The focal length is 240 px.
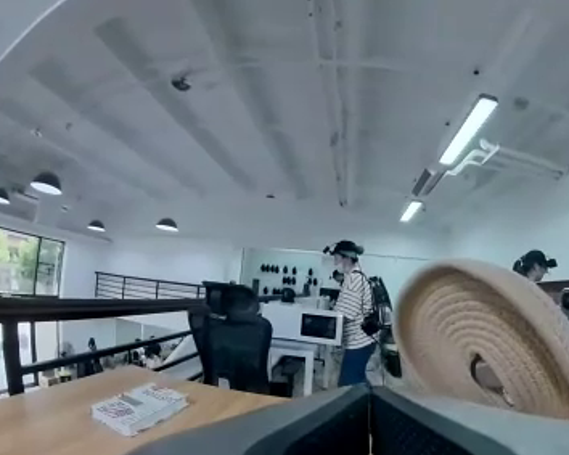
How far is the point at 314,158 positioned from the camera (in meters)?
4.641

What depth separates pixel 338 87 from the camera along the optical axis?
8.448 ft

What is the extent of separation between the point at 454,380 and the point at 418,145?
12.654ft

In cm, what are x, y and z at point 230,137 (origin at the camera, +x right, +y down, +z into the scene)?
(-101.4, -163.3, 458.3)

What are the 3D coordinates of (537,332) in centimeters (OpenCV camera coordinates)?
(12.9, 5.2, 7.4)

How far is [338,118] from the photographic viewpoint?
3053mm

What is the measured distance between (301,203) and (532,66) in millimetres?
5407

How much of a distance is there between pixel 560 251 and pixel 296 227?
542.5 centimetres

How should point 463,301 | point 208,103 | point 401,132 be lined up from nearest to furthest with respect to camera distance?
point 463,301, point 401,132, point 208,103

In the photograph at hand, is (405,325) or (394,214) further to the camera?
(394,214)

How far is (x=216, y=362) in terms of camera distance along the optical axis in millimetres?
1238

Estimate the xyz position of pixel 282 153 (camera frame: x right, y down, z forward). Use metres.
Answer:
(-0.075, -1.376, 4.647)

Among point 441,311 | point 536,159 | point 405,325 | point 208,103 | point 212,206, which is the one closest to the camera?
point 441,311

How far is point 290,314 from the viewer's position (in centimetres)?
173.8

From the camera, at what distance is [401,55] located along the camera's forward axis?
80.29 inches

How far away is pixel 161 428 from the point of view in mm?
528

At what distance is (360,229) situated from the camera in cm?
586.4

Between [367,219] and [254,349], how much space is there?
5.239 m

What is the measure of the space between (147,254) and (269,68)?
235.14 inches

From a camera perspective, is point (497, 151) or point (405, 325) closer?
point (405, 325)

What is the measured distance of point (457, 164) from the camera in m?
2.443

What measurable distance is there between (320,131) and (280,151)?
100.3cm

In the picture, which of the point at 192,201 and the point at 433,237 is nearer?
the point at 433,237
